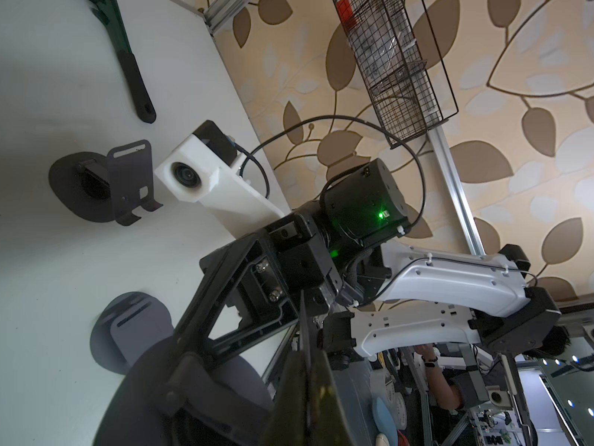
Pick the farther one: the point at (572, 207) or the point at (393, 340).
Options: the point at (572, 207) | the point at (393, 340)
the point at (572, 207)
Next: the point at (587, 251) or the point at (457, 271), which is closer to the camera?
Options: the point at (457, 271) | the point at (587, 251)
the point at (457, 271)
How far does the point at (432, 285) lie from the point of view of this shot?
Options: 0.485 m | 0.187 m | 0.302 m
0.302 m
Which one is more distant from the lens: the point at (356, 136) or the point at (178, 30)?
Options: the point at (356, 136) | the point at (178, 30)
the point at (356, 136)
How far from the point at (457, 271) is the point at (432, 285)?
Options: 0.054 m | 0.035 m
0.035 m
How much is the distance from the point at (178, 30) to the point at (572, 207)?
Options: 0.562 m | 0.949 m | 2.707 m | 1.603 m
0.949 m
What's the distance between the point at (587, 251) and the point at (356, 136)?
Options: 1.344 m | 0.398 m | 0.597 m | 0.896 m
0.597 m
